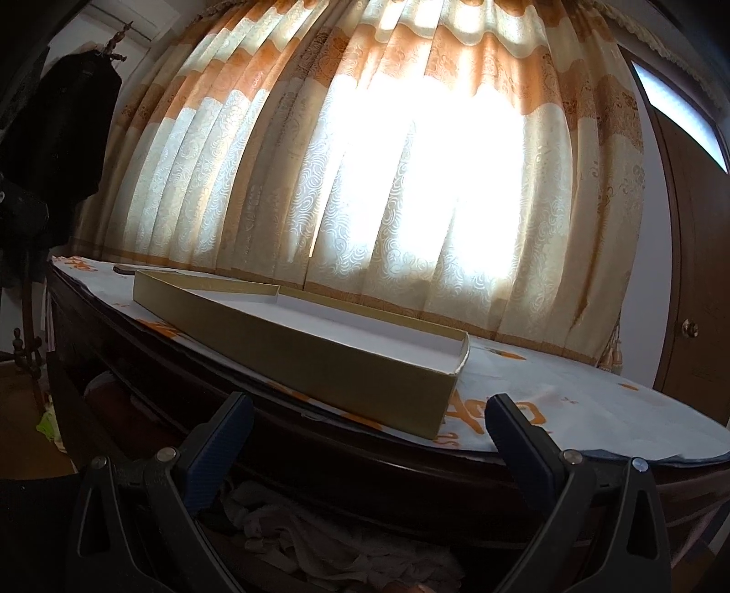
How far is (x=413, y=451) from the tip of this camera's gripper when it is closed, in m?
0.04

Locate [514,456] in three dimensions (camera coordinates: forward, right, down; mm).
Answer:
(73, 47, 46)

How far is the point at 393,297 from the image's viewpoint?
0.64 metres

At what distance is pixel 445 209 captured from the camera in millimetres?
588

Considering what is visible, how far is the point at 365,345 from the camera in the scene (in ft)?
0.90

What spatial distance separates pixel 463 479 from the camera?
0.09 m

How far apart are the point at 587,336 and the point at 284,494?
696mm

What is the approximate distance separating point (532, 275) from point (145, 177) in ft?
4.62

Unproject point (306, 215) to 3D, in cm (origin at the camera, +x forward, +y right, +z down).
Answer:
(66.2, -15.6, -24.8)

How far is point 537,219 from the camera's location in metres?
0.52

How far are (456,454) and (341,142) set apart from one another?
738 millimetres

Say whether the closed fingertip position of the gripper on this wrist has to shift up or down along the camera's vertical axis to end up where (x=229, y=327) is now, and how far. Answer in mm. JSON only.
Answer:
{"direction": "up", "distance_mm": 30}

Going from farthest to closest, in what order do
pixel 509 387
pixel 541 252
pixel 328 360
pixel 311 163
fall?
pixel 311 163 > pixel 541 252 > pixel 509 387 > pixel 328 360

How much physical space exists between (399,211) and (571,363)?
0.50m

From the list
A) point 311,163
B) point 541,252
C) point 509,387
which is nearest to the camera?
point 509,387

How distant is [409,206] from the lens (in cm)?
60.0

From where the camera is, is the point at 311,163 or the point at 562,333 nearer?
the point at 562,333

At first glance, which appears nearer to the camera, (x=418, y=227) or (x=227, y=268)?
(x=418, y=227)

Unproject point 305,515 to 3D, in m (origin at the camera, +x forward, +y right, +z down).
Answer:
(0.131, -0.037, 0.117)

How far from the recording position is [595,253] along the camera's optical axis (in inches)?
19.57

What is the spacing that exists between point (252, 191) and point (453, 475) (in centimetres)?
80.9

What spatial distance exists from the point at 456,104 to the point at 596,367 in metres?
0.77

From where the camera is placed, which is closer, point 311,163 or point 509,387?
point 509,387

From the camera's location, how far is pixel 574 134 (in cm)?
50.6

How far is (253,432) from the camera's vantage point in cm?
11.0

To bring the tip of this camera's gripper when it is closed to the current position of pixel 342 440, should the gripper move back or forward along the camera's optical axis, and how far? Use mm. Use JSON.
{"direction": "back", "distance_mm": 27}

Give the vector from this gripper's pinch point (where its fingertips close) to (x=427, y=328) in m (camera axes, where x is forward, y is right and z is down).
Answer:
(0.211, 0.071, -0.020)
